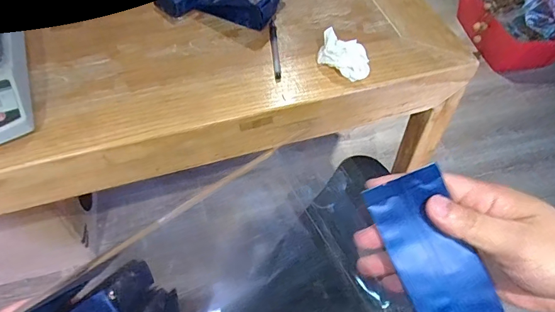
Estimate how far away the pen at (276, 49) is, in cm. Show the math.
Opposite edges: (271, 18), (278, 82)
Actual size across the line of sight ≈ 9.8 cm
Size in the image = √((278 - 271)² + (82 - 18)²) = 64 px
Focal length ≈ 420 px
Depth = focal length · actual size / size in the image = 420 · 9.8 / 64 = 64.3 cm
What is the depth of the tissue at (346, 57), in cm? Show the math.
Opposite edges: (321, 46), (370, 72)
Actual size across the line of sight ≈ 8.1 cm
Size in the image = √((370 - 321)² + (72 - 46)²) = 55 px
Depth = focal length · actual size / size in the image = 420 · 8.1 / 55 = 61.9 cm
